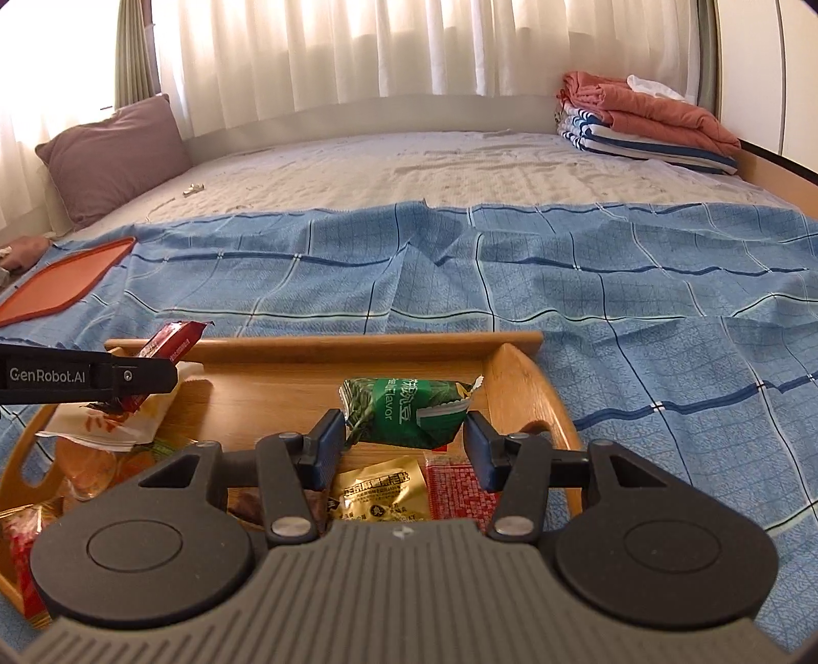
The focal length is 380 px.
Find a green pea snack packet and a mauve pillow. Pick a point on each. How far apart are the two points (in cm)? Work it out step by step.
Green pea snack packet: at (407, 417), depth ~ 13.3 cm
Mauve pillow: at (114, 152), depth ~ 96.1 cm
Difference in the image plane ~ 121.9 cm
Depth difference = 96.1 - 13.3 = 82.8 cm
Distance = sqrt(difference in the image plane**2 + depth difference**2) = sqrt(121.9**2 + 82.8**2) = 147.4 cm
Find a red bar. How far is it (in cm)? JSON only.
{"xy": [169, 347], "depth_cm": 18.5}
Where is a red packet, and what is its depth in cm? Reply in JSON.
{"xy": [455, 488], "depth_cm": 16.9}
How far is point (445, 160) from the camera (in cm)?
83.5
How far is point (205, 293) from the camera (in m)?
0.371
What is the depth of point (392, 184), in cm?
68.1
